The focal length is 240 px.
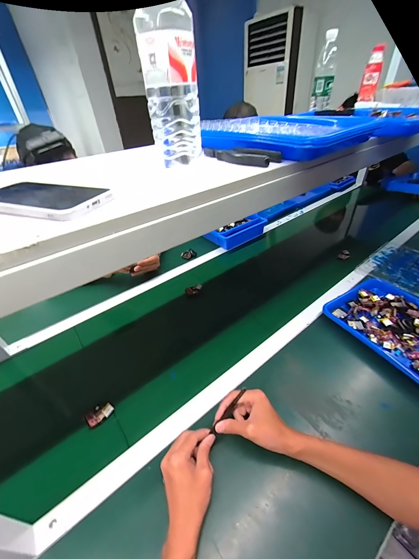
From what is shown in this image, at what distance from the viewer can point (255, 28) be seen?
1.832 metres

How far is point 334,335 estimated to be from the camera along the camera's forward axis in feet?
1.979

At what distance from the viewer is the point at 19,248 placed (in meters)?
0.207

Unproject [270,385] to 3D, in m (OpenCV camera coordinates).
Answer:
(0.129, 0.224, 0.507)

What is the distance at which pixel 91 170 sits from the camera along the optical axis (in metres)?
0.431

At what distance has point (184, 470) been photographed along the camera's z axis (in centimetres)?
35.2

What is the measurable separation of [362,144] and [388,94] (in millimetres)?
819

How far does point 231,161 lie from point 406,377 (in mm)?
569

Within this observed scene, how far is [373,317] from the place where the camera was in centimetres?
62.7

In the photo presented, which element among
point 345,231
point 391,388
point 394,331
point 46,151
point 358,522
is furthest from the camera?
point 345,231

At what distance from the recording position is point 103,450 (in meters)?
0.457

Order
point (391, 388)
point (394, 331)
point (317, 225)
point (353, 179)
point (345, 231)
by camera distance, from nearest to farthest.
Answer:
point (391, 388) → point (394, 331) → point (353, 179) → point (345, 231) → point (317, 225)

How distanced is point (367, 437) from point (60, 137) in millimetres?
1067

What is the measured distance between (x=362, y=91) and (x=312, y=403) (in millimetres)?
1243

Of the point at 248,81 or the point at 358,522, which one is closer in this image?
the point at 358,522

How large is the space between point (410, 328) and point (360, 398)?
24.1cm

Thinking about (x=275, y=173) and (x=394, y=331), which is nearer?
(x=275, y=173)

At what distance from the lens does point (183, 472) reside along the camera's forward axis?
1.146 feet

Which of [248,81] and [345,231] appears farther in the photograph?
[248,81]

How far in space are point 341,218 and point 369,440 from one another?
1.704 m

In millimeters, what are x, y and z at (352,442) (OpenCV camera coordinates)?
(256, 291, 431)

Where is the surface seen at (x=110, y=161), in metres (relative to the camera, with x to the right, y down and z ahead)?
(-0.196, -0.234, 0.479)

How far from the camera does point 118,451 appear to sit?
0.465m
